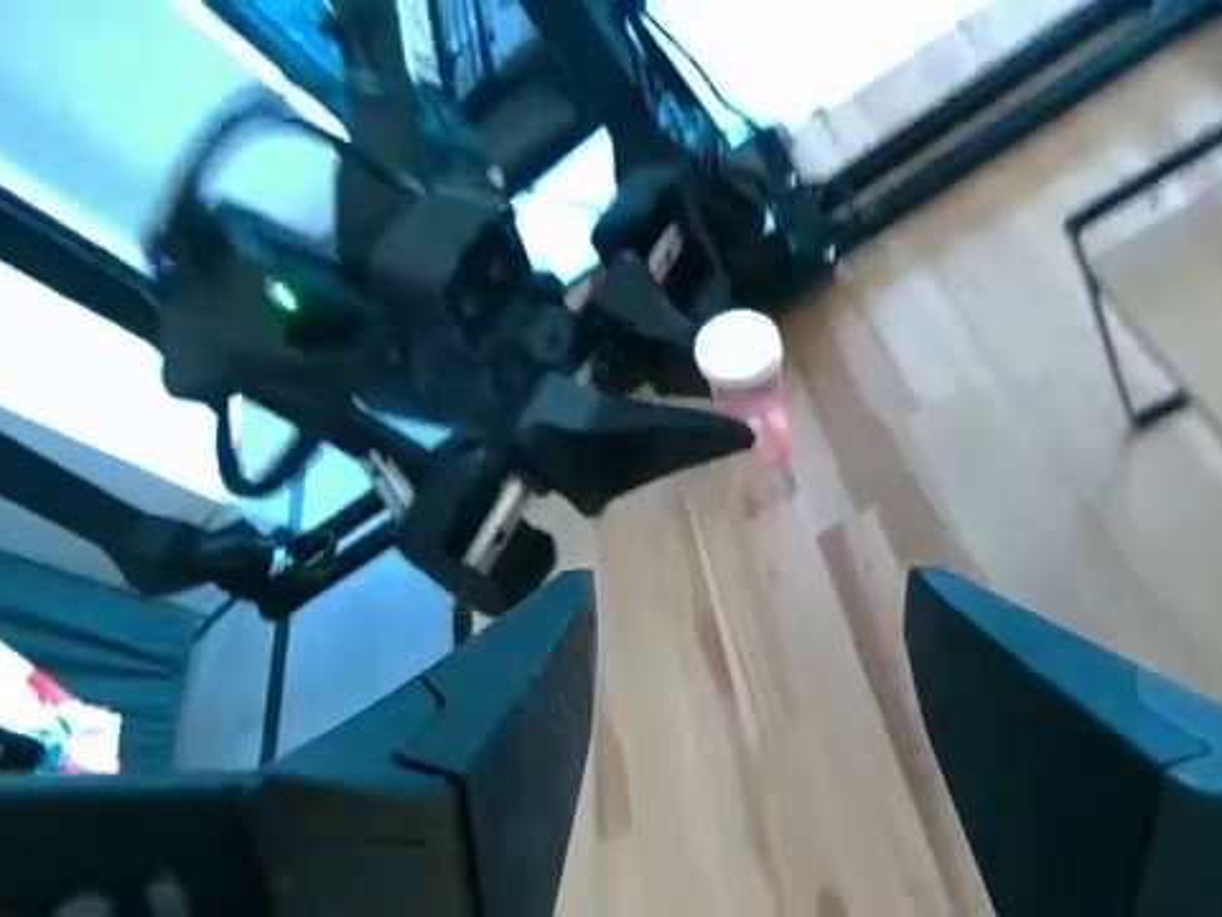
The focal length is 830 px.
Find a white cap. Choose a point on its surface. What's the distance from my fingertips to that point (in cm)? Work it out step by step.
Where the fingertips would meet: pixel (765, 600), depth ≈ 10.9 cm
White cap: pixel (739, 340), depth ≈ 27.9 cm
Ahead = object depth - fingertip depth = 27.9 - 10.9 = 17.0 cm
Right of the fingertips ≈ 0.8 cm
Down from the fingertips ≈ -5.9 cm
Total distance = √(ahead² + right² + down²) = √(17.0² + 0.8² + (-5.9)²) = 18.0 cm
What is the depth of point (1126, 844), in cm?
6.3
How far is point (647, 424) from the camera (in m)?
0.281
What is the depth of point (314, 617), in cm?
223.1
